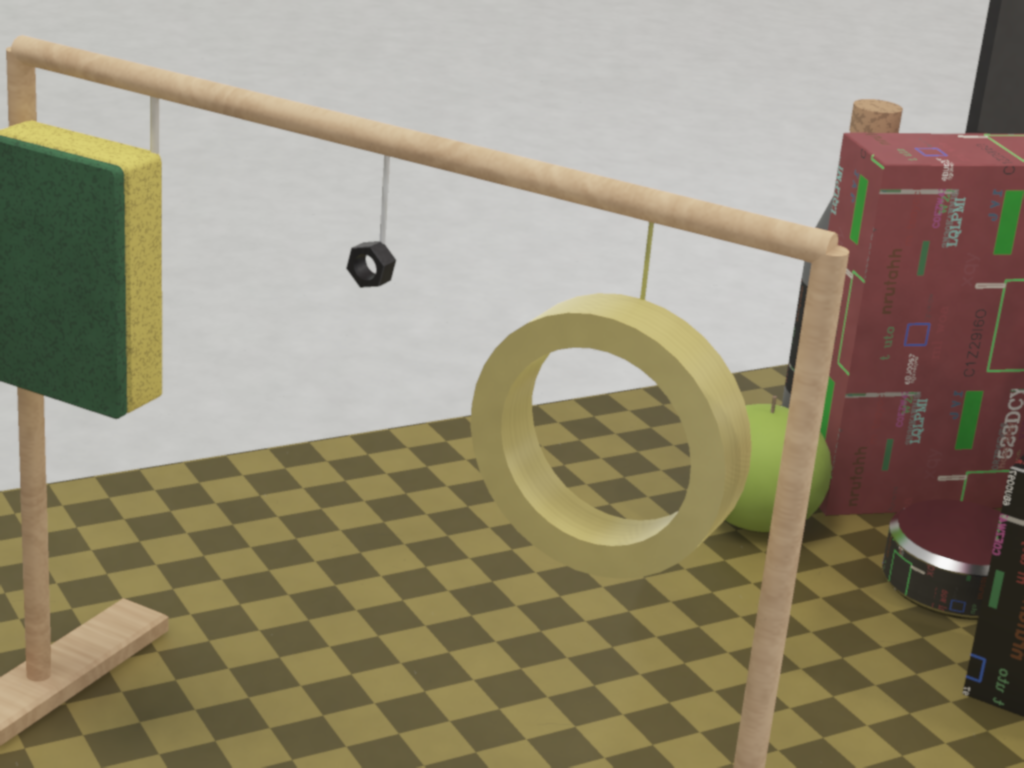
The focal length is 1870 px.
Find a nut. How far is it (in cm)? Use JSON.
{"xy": [380, 260], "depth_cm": 70.9}
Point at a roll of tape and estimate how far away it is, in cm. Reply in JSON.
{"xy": [540, 489], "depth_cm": 70.1}
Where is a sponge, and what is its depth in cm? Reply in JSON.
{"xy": [80, 268], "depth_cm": 75.8}
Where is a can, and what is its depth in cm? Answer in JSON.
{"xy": [941, 555], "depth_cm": 103.3}
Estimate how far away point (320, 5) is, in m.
5.10
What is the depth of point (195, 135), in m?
3.95
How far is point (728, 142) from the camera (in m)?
4.22
